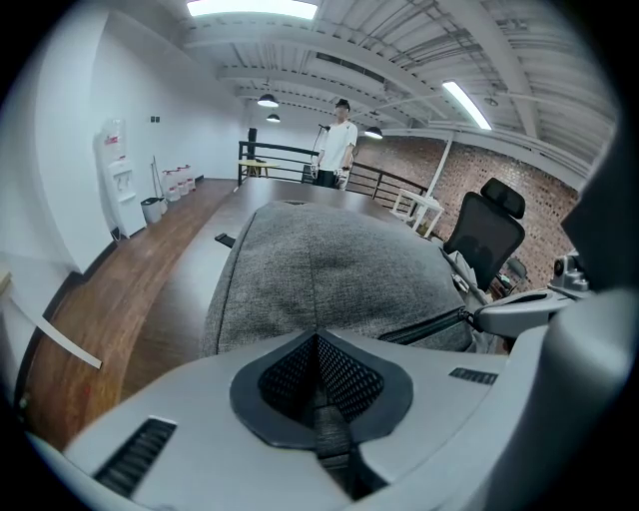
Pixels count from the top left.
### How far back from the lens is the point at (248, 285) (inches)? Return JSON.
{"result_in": 4.3}

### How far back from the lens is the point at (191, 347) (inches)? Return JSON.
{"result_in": 5.0}

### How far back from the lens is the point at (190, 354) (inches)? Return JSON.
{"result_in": 4.8}

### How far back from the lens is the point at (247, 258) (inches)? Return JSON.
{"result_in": 4.9}

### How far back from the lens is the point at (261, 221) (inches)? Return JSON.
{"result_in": 6.1}

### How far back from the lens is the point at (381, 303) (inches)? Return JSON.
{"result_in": 4.5}

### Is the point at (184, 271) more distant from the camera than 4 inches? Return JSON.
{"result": true}

